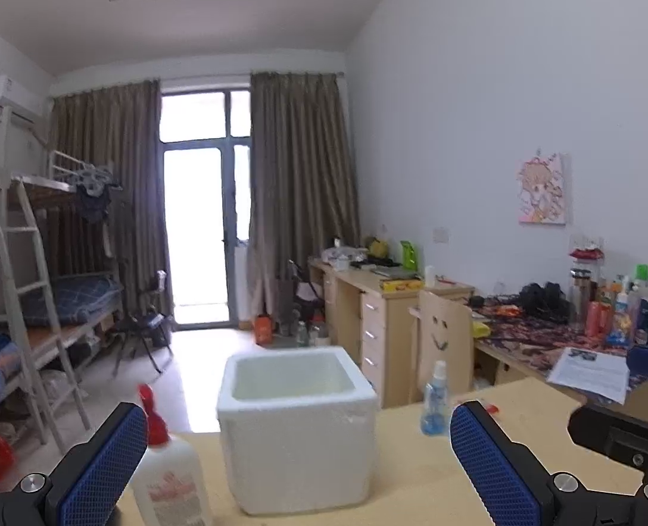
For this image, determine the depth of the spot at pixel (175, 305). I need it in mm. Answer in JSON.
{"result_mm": 3716}
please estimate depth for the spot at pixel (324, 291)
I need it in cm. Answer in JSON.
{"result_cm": 316.7}
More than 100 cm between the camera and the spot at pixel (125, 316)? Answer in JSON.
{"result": true}
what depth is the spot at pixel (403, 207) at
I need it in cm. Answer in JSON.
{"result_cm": 282.1}
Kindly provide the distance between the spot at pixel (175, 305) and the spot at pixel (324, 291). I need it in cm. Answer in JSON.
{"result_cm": 170.7}
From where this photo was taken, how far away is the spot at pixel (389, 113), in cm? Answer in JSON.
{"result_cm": 290.1}
